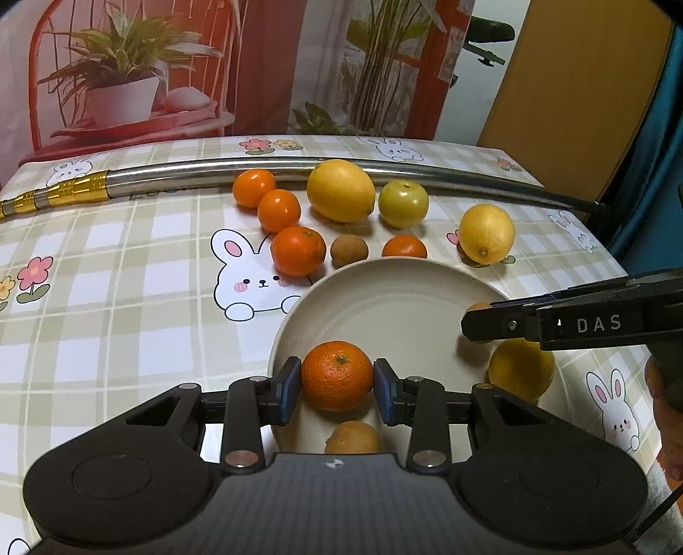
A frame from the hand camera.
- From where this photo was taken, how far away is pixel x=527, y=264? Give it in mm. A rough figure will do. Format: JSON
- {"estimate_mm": 284}
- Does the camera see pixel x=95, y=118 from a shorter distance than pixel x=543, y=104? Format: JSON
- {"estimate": true}
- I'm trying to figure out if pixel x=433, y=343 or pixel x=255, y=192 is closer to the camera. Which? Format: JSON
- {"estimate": "pixel x=433, y=343"}
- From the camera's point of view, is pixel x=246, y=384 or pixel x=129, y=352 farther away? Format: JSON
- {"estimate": "pixel x=129, y=352"}
